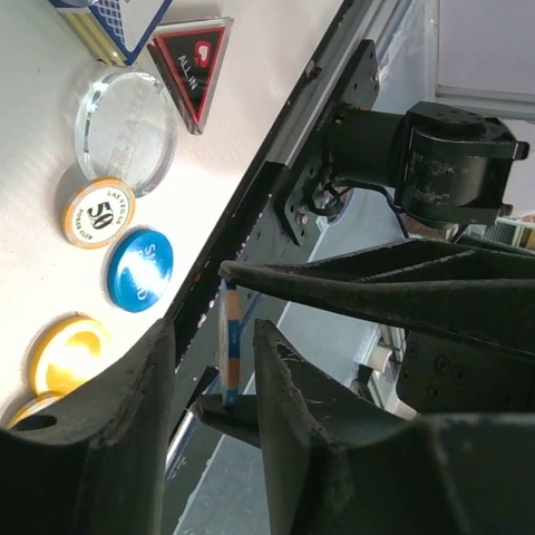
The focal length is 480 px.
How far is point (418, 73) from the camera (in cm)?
61.2
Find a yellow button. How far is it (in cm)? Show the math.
Location: (67, 361)
Edge pixels: (30, 379), (104, 331)
Span in pixels = √((104 − 30)² + (379 − 331)²) = 88 px
True span ≈ 4.7 cm
Distance from the camera = focal length × true span / span in pixels = 480 × 4.7 / 88 = 25.6 cm
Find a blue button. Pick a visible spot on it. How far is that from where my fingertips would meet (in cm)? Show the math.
Where the fingertips would meet: pixel (213, 326), depth ≈ 14.9 cm
Blue button: pixel (142, 256), depth ≈ 27.7 cm
Ahead = object depth − fingertip depth = 27.7 − 14.9 = 12.8 cm
Right of the fingertips ≈ -4.3 cm
Down from the fingertips ≈ -2.5 cm
Distance = √(ahead² + right² + down²) = √(12.8² + (-4.3)² + (-2.5)²) = 13.7 cm
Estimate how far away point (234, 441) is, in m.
0.467
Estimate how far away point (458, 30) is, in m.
0.625
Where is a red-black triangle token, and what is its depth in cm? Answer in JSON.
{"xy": [187, 44], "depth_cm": 25.4}
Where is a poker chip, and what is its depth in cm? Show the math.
Location: (99, 211)
Edge pixels: (69, 242), (126, 185)
Span in pixels = √((126 − 69)² + (242 − 185)²) = 81 px
True span ≈ 3.9 cm
Distance from the camera = focal length × true span / span in pixels = 480 × 3.9 / 81 = 23.1 cm
